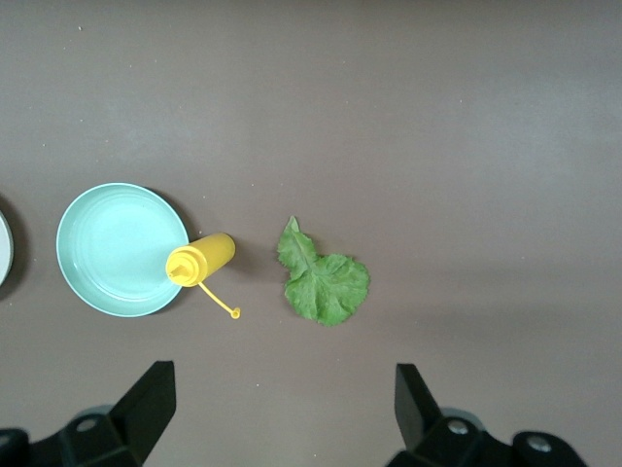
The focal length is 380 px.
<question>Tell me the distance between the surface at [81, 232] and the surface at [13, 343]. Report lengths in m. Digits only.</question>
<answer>0.230</answer>
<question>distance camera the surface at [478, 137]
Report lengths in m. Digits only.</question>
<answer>0.528</answer>
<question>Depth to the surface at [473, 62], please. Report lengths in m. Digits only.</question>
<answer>0.514</answer>
